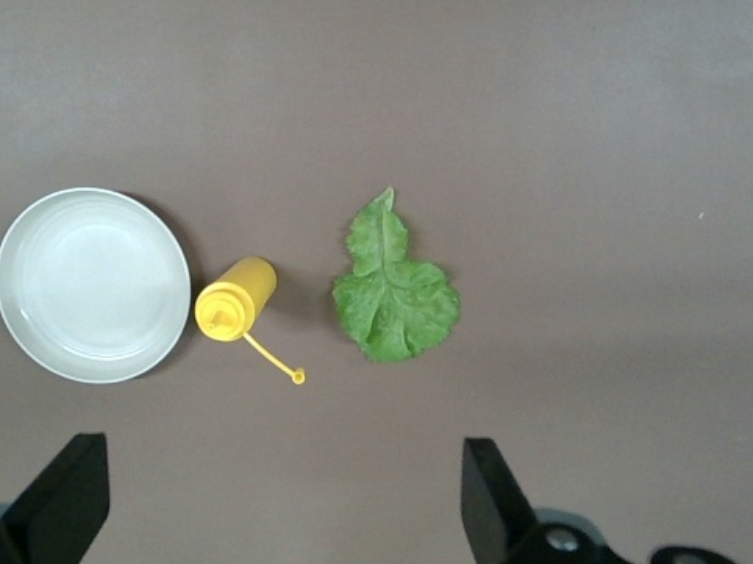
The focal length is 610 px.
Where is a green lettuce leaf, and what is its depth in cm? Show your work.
Pixel: (397, 303)
Edge pixels: (350, 230), (425, 349)
Apparent size = sqrt((425 - 350)**2 + (349 - 230)**2) = 141 px
Physical size ~ 13.9 cm
Depth = focal length * physical size / apparent size = 610 * 13.9 / 141 = 60.1 cm
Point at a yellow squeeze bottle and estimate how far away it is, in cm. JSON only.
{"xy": [230, 303], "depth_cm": 46.1}
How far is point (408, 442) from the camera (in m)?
0.629
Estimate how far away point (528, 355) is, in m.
0.611
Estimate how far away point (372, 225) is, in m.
0.587
